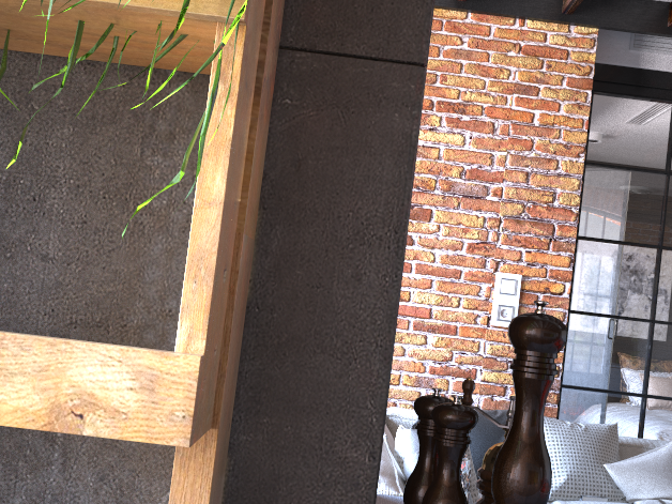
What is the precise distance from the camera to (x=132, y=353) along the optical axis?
0.72m

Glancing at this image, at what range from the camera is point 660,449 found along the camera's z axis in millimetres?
4054

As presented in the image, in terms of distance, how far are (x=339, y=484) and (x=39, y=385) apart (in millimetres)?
328

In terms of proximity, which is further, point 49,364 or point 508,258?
point 508,258

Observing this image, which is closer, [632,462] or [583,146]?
[632,462]

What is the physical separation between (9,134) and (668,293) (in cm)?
428

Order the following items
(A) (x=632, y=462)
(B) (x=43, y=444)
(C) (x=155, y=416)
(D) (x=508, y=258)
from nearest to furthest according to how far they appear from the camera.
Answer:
(C) (x=155, y=416) < (B) (x=43, y=444) < (A) (x=632, y=462) < (D) (x=508, y=258)

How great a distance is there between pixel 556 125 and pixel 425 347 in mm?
1248

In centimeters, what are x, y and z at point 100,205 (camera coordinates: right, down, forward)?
(-23, -5, 94)

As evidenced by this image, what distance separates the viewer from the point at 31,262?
936 mm

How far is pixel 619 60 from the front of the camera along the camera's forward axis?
475 centimetres

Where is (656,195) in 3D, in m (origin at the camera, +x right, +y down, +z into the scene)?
(1.62, -0.29, 4.74)

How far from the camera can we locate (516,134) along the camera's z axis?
4567mm

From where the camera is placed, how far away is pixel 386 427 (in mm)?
3954

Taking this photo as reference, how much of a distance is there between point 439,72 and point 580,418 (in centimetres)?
185

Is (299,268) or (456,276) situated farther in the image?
(456,276)

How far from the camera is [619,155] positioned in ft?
15.6

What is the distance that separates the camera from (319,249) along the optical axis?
933 mm

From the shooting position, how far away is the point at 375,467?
36.3 inches

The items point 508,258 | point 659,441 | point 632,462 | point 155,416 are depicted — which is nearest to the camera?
point 155,416

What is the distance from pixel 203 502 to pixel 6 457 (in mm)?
230

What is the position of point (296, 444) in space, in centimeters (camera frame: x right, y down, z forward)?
(-4, 19, 92)

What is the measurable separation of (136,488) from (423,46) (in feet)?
1.69
